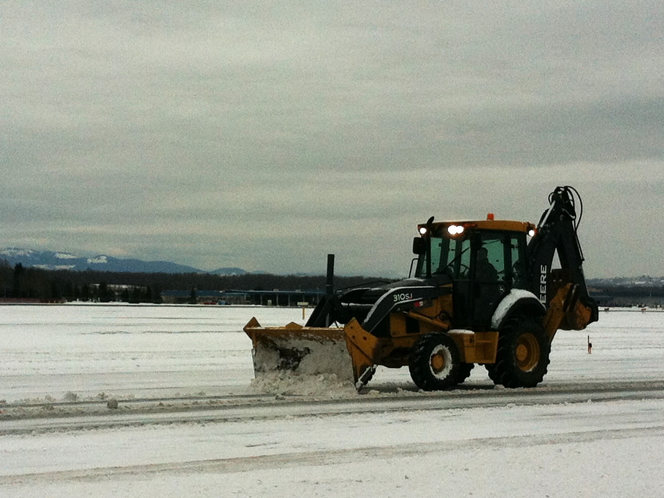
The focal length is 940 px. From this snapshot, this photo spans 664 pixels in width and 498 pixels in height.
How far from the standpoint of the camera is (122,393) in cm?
1384

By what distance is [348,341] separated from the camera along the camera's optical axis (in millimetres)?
13266

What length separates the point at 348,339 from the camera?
13.3 metres

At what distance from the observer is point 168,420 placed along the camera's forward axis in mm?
10776

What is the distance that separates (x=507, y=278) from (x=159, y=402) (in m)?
5.94

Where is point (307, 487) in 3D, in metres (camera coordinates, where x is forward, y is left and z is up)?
(7.22, 0.19, -1.84)

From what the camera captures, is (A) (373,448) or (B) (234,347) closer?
(A) (373,448)

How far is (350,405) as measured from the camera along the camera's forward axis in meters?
12.4

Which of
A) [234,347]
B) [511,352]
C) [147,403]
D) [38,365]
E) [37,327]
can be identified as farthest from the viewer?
[37,327]

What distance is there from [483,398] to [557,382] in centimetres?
361

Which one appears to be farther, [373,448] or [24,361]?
[24,361]

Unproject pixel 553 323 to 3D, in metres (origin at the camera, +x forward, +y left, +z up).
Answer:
(15.92, -3.71, -1.25)

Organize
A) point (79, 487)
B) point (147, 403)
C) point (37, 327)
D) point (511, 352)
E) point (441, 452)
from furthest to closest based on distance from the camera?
1. point (37, 327)
2. point (511, 352)
3. point (147, 403)
4. point (441, 452)
5. point (79, 487)

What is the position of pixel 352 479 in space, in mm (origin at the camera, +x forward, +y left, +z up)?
(7546, -169, -1850)

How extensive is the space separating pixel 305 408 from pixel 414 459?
3.74 m

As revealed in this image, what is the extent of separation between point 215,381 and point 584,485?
30.4ft

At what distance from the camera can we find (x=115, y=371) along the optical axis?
17832 millimetres

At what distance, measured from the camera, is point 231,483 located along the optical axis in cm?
729

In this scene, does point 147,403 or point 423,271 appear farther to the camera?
point 423,271

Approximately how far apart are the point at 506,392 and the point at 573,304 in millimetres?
2487

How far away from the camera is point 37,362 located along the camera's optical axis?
64.9 feet

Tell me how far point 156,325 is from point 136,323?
197cm

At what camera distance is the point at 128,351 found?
23.5 metres
